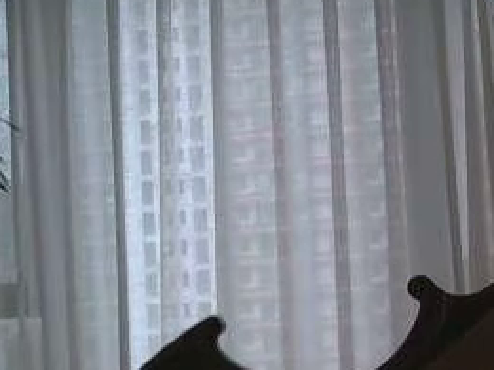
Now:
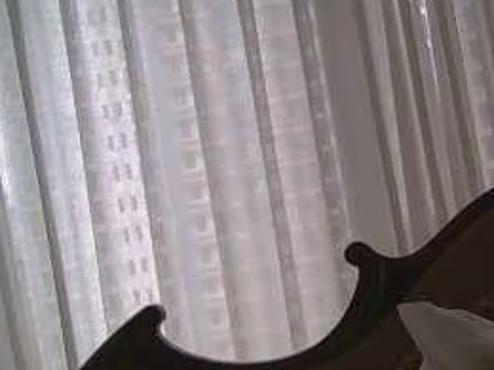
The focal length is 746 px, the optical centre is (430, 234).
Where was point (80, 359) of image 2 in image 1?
[135, 363]
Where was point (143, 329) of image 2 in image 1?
[201, 339]
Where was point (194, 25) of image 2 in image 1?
[280, 51]
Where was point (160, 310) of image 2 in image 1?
[220, 322]
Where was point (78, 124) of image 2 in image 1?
[159, 134]
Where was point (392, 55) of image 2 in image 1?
[468, 97]
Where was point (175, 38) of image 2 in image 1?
[261, 62]
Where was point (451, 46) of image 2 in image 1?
out of view
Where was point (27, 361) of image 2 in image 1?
[81, 358]
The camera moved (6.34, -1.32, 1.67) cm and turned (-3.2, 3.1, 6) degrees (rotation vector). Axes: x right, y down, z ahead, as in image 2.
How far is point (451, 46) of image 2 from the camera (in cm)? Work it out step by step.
In image 1: out of view, so can't triangulate
Depth: about 236.0 cm
